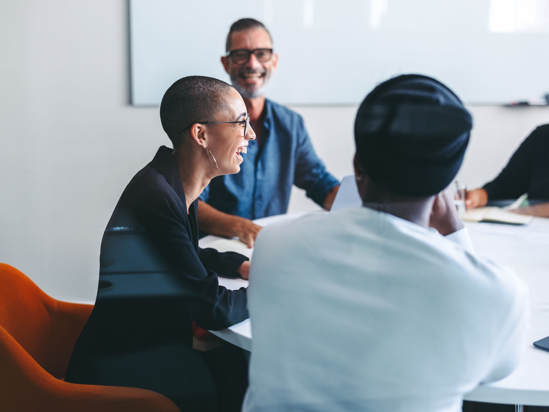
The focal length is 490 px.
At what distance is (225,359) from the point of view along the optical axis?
1.02 m

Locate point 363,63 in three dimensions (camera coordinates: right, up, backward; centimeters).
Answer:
(47, 75, -257)

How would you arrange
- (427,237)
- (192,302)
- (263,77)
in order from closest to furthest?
(427,237) → (192,302) → (263,77)

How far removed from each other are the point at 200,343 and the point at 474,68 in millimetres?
2382

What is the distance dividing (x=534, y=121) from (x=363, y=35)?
115cm

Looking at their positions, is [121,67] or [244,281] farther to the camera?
[121,67]

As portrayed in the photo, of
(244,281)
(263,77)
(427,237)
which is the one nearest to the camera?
(427,237)

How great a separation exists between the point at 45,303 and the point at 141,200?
1.70ft

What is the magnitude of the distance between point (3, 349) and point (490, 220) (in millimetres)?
1556

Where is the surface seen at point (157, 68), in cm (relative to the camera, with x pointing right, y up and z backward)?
(-28, 33, -119)

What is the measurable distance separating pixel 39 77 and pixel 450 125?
4.51 ft

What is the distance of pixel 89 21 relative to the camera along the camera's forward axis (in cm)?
168

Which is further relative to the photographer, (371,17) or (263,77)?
(371,17)

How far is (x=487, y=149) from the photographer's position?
2.73 meters

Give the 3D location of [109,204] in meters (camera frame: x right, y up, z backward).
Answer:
(-0.30, 0.00, -0.89)

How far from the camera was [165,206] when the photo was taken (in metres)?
0.84

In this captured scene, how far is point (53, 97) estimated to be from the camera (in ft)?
5.01

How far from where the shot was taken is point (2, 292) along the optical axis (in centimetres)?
105

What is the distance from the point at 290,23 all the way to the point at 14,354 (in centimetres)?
206

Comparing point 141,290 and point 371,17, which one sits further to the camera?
point 371,17

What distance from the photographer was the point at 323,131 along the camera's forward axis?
2521mm

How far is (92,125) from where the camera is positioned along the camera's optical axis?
4.65 ft

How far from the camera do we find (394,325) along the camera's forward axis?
1.91ft
